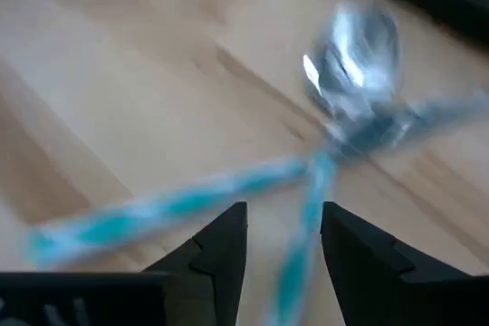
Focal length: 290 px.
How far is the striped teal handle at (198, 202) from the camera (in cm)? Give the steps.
Real size: about 12.7 cm
Opposite edges: (29, 250), (302, 174)
Size in the image = sqrt((302 - 29)^2 + (250 - 174)^2) = 283 px
Distance = focal length * real size / size in the image = 290 * 12.7 / 283 = 13.0 cm
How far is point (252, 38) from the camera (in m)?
0.17
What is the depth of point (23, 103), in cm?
16.0
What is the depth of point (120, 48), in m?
0.17
